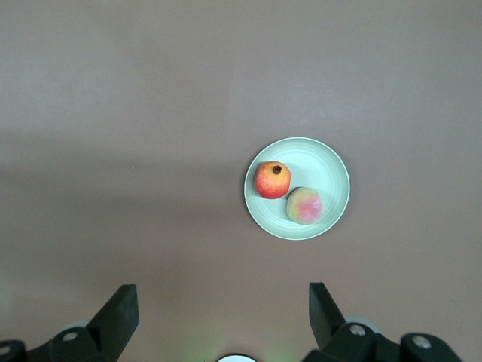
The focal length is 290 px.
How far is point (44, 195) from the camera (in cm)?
68.6
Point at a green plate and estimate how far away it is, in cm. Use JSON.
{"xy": [315, 165], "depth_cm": 63.4}
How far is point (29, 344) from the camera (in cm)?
75.4
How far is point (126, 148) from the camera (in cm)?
65.7
